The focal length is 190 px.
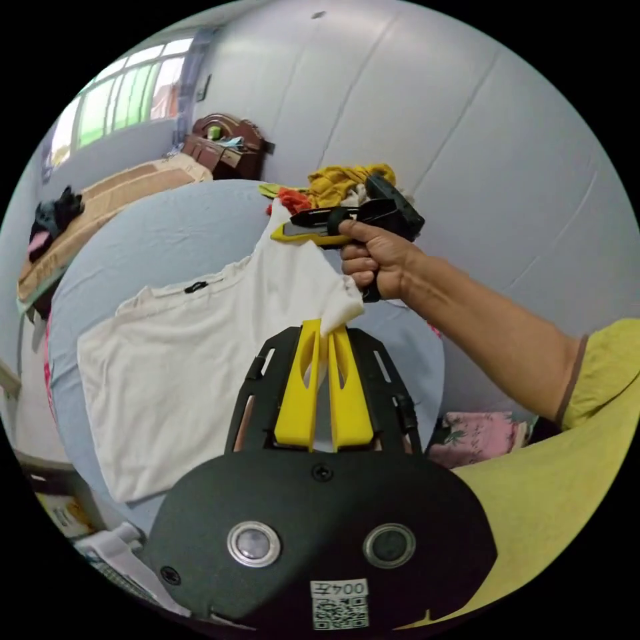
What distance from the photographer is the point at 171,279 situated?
1.464 ft

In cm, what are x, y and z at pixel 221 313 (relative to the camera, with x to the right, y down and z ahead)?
(-26.2, -3.4, 44.3)

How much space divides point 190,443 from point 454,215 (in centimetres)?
131.5

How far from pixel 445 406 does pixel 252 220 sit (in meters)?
1.729

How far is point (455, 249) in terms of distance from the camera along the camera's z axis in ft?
2.663

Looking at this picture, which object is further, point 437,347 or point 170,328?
point 437,347

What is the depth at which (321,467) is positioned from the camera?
0.048 meters

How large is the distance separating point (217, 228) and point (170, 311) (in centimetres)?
42.2

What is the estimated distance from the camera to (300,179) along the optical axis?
1227 mm

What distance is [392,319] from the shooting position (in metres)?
0.675

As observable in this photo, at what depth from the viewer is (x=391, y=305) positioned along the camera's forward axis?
713mm

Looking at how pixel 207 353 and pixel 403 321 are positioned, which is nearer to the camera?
pixel 207 353

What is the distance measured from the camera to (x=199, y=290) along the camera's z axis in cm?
45.1

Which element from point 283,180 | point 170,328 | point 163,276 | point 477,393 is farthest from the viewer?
point 283,180

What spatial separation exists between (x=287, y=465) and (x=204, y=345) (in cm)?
43.1

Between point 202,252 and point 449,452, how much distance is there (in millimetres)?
1639

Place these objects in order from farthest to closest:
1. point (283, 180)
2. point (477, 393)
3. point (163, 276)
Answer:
1. point (283, 180)
2. point (477, 393)
3. point (163, 276)

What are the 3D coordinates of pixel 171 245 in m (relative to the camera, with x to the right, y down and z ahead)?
(-0.542, -0.289, 0.504)

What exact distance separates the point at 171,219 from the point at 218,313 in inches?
22.70

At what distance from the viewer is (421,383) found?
0.563 m

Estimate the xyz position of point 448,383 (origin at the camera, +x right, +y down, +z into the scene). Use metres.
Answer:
(0.887, 0.397, 1.119)

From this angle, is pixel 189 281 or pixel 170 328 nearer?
pixel 170 328

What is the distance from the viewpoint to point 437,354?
67.0 centimetres
